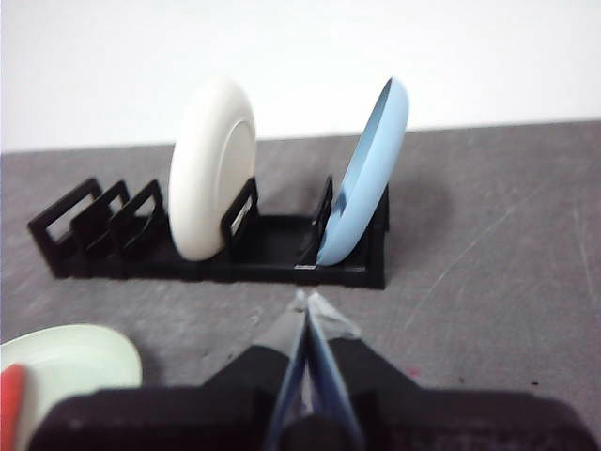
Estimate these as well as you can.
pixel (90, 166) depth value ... 82 centimeters
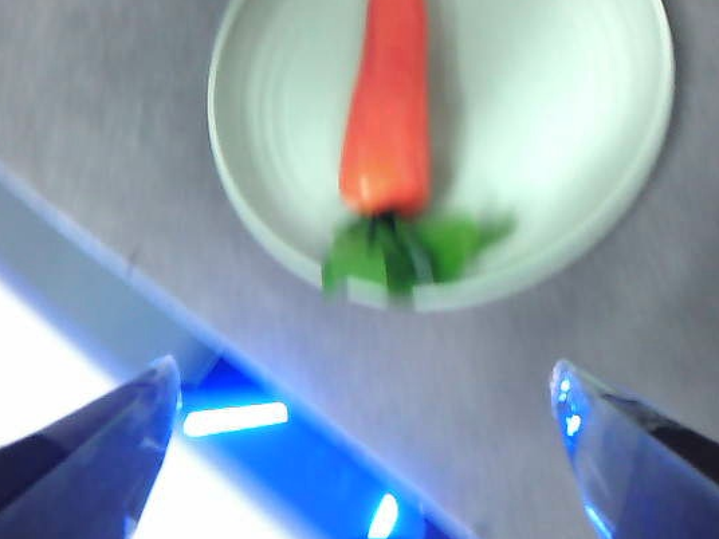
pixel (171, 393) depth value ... 10 centimeters
